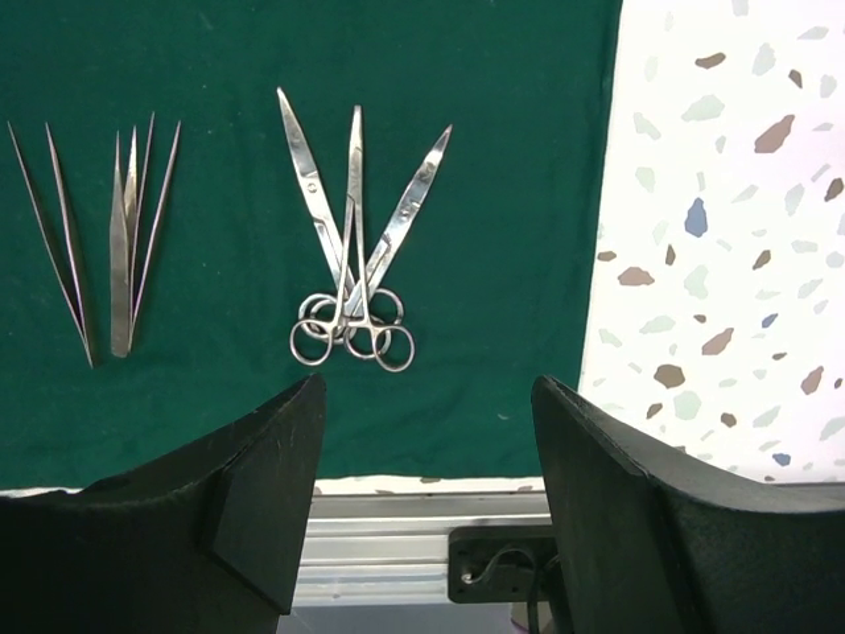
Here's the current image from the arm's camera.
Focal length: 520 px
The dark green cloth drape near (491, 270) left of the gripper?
No.

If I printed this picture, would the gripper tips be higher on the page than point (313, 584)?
Yes.

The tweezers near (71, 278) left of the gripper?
Yes.

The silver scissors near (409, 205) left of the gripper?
Yes.

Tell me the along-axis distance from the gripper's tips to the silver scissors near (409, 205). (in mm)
Around 138 mm to go.

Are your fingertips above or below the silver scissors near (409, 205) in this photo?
The fingertips appear below the silver scissors near (409, 205) in the photo.

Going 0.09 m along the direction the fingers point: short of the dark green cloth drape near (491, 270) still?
Yes.

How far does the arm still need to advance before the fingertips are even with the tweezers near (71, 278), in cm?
Close to 11.6 cm.

